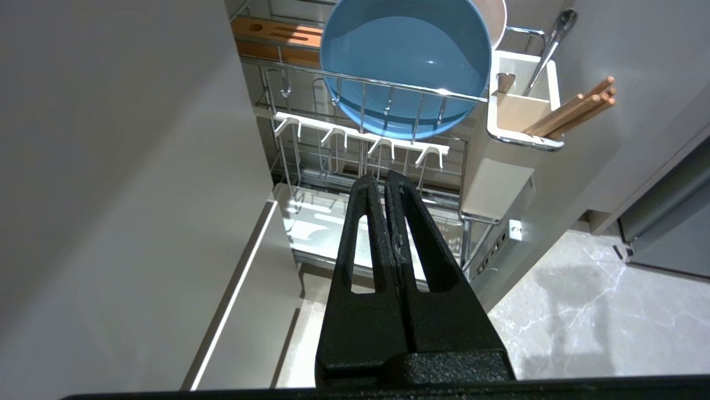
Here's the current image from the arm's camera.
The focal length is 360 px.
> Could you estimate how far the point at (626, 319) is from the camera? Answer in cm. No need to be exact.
Somewhere near 86 cm.
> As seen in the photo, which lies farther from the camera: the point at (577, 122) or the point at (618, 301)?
The point at (618, 301) is further away.
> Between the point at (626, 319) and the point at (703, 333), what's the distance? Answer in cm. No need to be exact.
16 cm
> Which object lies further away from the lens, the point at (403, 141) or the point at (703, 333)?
My answer is the point at (703, 333).
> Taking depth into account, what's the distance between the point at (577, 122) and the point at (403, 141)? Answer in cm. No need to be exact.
Roughly 21 cm.
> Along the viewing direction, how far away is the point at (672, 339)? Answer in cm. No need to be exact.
Roughly 82 cm from the viewpoint.
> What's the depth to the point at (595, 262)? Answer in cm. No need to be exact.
Roughly 95 cm from the viewpoint.
